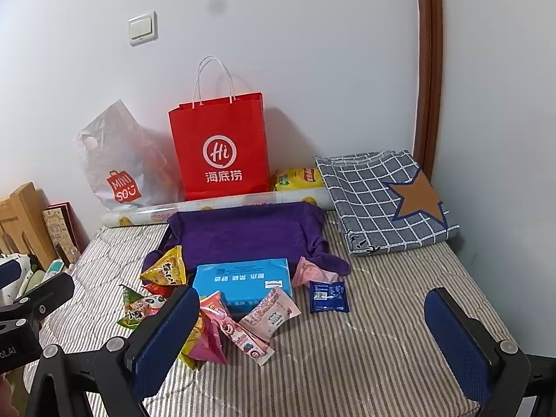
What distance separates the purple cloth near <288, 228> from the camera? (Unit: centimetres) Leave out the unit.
58.3
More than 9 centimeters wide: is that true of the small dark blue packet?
Nope.
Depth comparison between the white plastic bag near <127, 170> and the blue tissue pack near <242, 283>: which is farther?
white plastic bag
